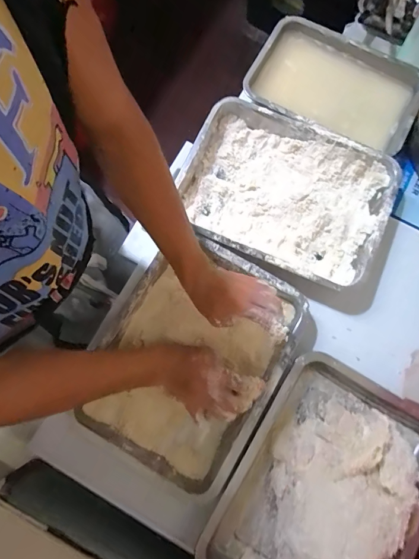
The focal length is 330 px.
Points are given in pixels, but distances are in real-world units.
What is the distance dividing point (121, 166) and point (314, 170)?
36.4 cm

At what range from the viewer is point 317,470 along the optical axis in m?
0.438

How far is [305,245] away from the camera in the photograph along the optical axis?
582 mm

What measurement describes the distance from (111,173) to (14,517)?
0.470 metres

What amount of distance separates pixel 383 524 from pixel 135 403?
36.3 centimetres

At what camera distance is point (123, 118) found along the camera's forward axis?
0.364m

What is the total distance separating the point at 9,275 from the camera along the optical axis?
1.063ft

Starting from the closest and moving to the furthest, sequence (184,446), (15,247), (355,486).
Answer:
(15,247) < (355,486) < (184,446)

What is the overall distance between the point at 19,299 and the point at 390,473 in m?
0.489

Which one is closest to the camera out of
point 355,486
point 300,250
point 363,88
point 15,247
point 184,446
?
point 15,247

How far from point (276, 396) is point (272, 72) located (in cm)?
60.4

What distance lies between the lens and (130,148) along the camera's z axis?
1.268 ft

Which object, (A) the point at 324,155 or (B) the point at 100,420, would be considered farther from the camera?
(A) the point at 324,155

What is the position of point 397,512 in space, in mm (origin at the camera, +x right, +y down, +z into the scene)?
(231, 286, 409)

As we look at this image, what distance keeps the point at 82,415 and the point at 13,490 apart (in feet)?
0.433

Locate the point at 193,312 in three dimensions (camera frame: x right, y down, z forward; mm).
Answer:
(-26, 54, 556)

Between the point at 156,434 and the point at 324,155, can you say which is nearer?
the point at 156,434

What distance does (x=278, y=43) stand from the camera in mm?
659

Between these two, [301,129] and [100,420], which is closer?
[100,420]

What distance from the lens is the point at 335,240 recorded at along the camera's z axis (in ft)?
1.912

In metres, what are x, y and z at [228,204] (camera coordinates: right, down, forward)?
(0.034, -0.137, 0.613)

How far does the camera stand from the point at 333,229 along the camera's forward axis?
0.583 metres

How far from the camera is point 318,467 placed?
0.439 metres
